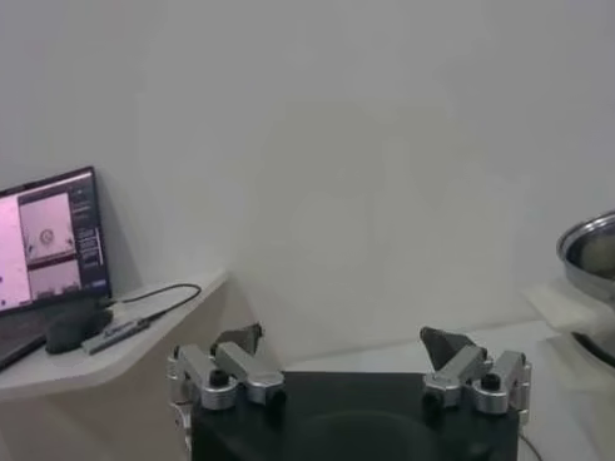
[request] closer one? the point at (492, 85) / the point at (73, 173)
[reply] The point at (492, 85) is in front.
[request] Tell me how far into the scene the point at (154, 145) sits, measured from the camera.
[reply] The depth is 30.6 inches.
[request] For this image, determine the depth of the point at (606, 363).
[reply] 12.6 inches or so.
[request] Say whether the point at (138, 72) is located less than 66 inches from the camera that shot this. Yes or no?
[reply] yes
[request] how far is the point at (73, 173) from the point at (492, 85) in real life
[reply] That's roughly 30.3 inches.
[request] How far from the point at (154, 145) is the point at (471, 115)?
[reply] About 22.1 inches apart.
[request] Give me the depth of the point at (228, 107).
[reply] The depth is 28.9 inches.
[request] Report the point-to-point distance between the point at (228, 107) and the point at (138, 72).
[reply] My estimate is 7.2 inches.
